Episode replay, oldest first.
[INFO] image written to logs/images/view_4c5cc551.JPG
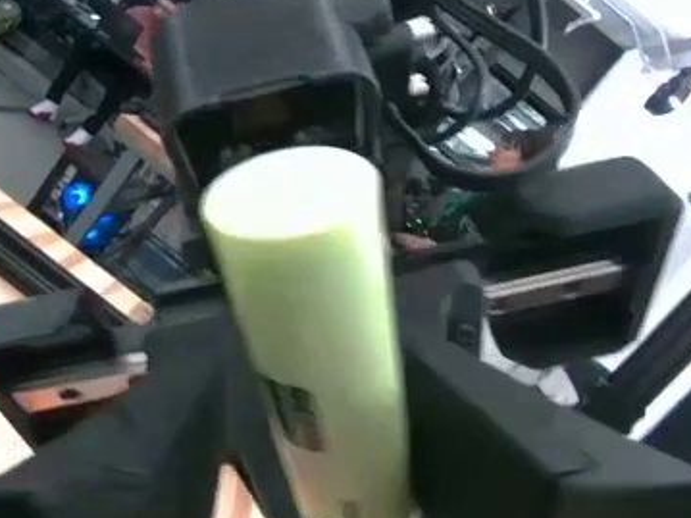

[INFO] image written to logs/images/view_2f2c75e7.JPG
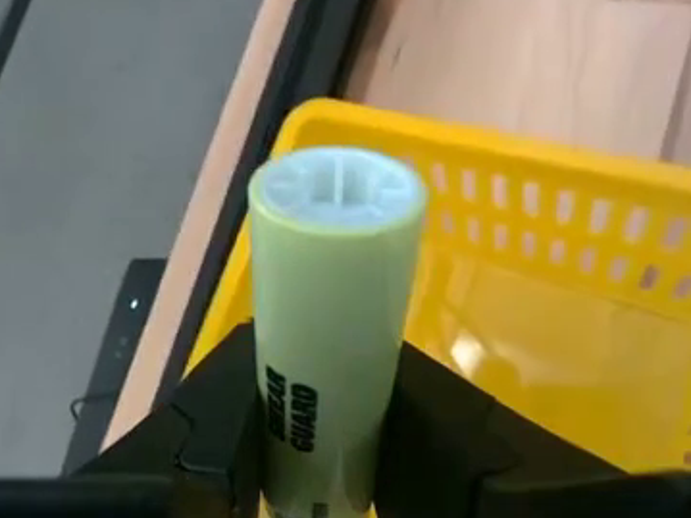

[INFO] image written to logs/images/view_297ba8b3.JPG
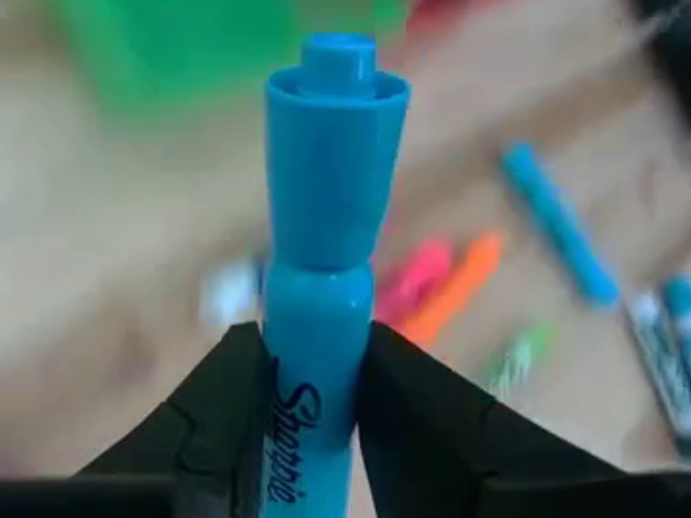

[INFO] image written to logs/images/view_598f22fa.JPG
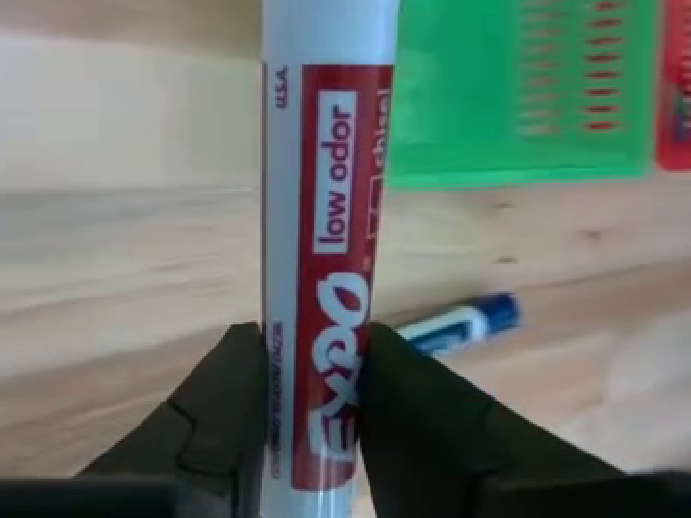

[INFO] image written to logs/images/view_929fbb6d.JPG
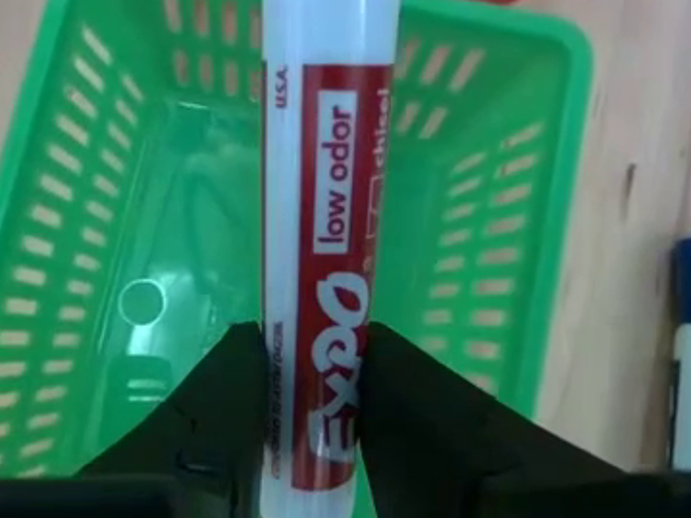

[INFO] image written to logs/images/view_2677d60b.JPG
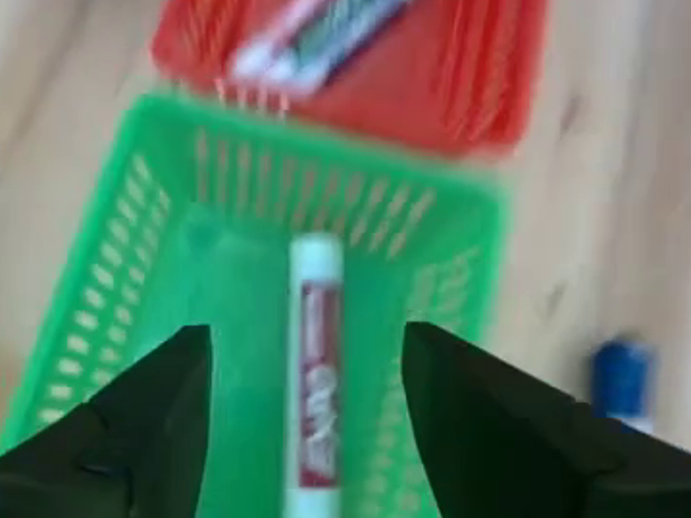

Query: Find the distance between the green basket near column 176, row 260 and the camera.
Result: 0.220 metres.
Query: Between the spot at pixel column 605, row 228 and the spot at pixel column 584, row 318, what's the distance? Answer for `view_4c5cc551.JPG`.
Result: 0.043 metres.
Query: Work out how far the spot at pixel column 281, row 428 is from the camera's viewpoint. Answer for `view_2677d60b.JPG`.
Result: 0.213 metres.
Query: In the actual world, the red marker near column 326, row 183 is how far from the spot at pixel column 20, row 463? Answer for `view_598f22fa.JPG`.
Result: 0.151 metres.
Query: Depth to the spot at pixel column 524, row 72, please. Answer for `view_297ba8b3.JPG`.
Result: 0.456 metres.
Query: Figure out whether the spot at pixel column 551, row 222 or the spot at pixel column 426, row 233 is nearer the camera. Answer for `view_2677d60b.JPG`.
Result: The spot at pixel column 426, row 233.
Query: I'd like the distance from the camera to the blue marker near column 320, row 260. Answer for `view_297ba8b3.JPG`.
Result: 0.085 metres.
